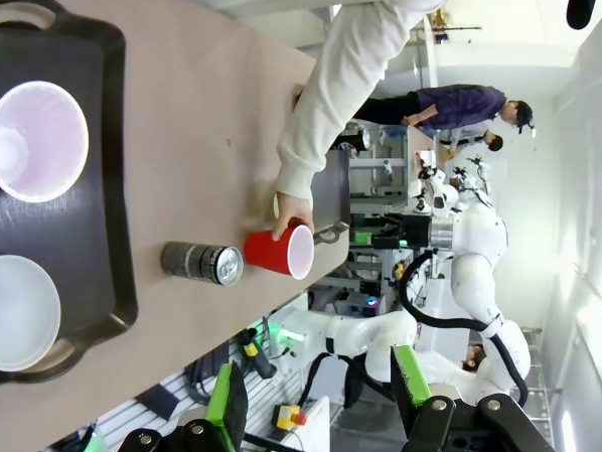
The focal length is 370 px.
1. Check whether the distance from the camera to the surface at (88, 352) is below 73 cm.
yes
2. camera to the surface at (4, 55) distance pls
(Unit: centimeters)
26.1 cm
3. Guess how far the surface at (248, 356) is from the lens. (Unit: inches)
43.3 in
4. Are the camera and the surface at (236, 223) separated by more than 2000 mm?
no
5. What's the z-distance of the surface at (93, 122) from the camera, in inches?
15.8 in
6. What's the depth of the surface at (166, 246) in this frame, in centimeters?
56.1 cm
